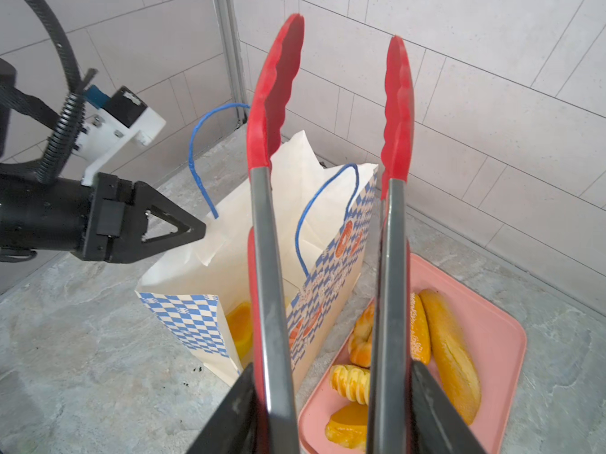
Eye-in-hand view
* **the long brown loaf near (461, 382) physical width (centimeters):** 5.5
* **closer one (the tray, the long brown loaf near (461, 382)):** long brown loaf
